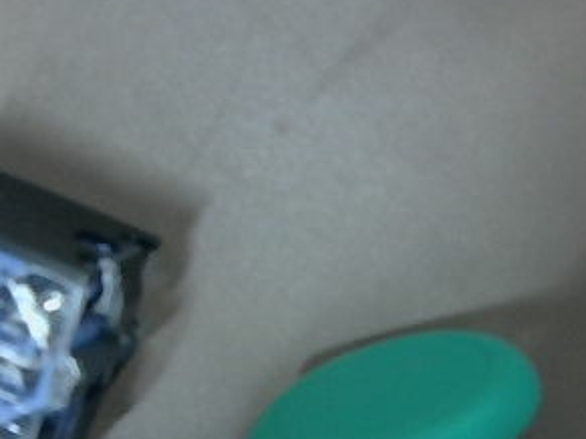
What distance is the spot at (x=327, y=133) from the camera at?
(A) 278 mm
(B) 63 mm
(C) 583 mm
(D) 133 mm
=> D
How far from the camera would you say the spot at (x=335, y=162) is?
(A) 95 mm
(B) 48 mm
(C) 133 mm
(D) 68 mm
=> C
Between the spot at (x=89, y=81) and the spot at (x=23, y=405), which is nearer the lens?
(A) the spot at (x=23, y=405)
(B) the spot at (x=89, y=81)
=> A
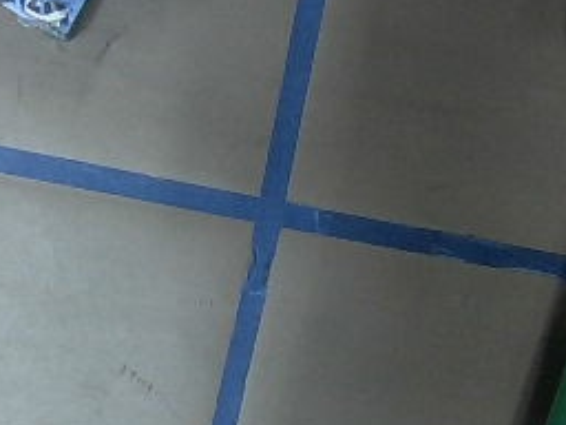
What distance is the spot at (x=445, y=7) from the camera at?
(A) 1482 mm
(B) 760 mm
(C) 390 mm
=> C
How far from the camera would you say the spot at (x=235, y=184) is?
(A) 189 mm
(B) 392 mm
(C) 1687 mm
(D) 813 mm
=> B
